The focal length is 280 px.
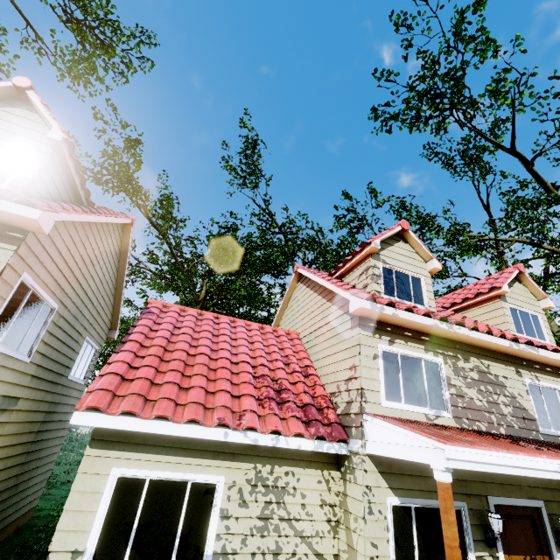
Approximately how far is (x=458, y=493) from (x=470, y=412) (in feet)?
6.03

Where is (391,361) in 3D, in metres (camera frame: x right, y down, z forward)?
(2.71, 1.99, 6.80)

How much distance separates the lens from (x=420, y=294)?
811 cm

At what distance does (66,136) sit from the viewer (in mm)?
6059

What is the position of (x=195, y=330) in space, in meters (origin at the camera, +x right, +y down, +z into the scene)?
(-2.49, 1.49, 8.27)

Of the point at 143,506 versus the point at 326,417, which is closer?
the point at 143,506

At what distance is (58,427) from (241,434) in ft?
25.7

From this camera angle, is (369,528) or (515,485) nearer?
(369,528)

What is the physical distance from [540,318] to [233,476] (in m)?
11.0

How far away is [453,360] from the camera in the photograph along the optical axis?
7430mm

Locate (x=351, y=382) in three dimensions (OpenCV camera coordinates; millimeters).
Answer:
(1669, 2407, 6555)

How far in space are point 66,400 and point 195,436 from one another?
23.3 feet

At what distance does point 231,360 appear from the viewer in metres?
7.41

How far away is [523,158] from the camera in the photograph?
41.7 ft

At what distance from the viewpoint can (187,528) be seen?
16.2 ft

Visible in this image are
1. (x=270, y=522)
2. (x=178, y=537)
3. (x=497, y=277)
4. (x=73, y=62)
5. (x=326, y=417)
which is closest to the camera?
(x=178, y=537)

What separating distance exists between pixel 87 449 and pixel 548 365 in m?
12.3

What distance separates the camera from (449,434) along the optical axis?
4.97 meters

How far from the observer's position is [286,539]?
532cm

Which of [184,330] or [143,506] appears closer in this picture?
[143,506]

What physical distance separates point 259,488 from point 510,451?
4396mm

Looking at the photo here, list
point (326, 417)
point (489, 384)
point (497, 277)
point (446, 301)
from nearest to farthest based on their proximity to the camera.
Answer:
point (326, 417) < point (489, 384) < point (497, 277) < point (446, 301)

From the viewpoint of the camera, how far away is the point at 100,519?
4.58m
